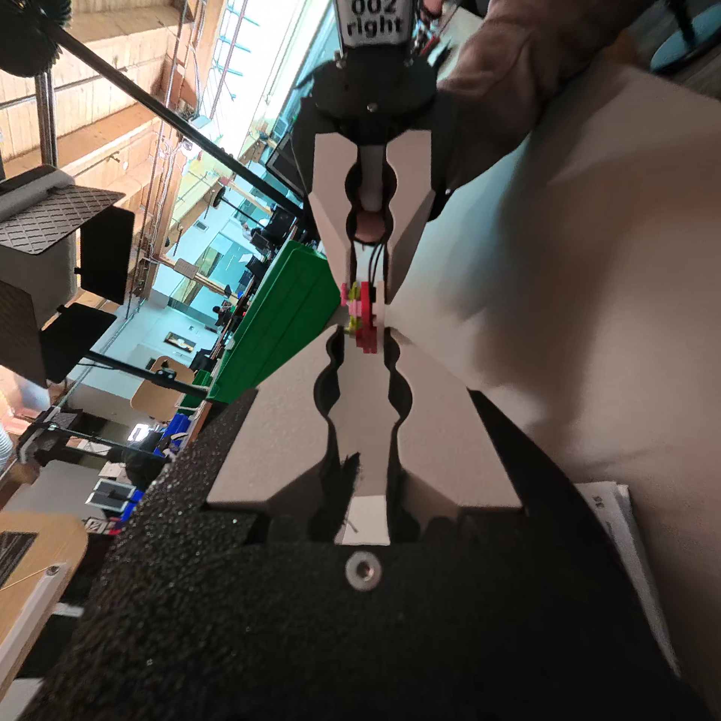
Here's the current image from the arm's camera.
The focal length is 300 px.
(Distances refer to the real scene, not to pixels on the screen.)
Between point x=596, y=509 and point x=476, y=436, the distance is 0.072m.
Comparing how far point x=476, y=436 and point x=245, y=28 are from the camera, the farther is point x=245, y=28.
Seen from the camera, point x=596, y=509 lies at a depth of 0.110m.
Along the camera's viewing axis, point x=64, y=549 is 0.403m out.
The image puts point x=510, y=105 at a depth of 0.230m.
